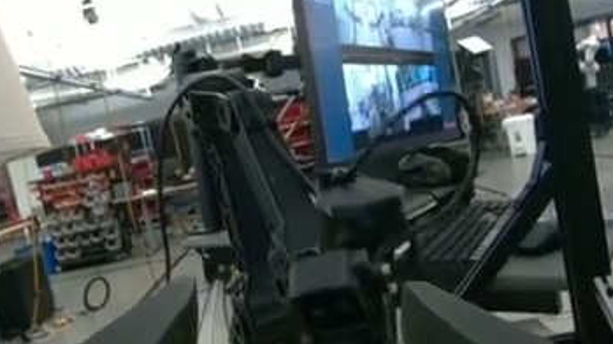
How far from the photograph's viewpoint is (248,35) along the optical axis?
4733 mm

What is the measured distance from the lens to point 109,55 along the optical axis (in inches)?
183.59

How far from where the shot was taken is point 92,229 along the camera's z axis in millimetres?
5295

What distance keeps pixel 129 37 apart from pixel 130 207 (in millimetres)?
1633

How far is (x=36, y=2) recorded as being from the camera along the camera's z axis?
4498 mm

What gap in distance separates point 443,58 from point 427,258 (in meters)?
0.732

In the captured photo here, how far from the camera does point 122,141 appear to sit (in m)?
5.159

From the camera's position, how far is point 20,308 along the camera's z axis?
4195mm

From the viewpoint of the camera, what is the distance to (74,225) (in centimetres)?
526.1

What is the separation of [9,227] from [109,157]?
1.104 meters

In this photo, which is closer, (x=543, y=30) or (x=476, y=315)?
(x=476, y=315)

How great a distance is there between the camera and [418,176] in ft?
4.027

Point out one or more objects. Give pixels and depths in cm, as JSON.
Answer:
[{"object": "lit monitor", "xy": [366, 13], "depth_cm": 110.2}]

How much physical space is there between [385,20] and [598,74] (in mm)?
4952

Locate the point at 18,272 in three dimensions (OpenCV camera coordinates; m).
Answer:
(-2.274, 0.794, 4.242)

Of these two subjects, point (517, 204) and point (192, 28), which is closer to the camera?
point (517, 204)

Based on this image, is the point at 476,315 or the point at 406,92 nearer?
the point at 476,315

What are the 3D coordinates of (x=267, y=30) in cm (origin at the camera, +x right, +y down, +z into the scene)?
(-33.1, -116.1, 475.2)
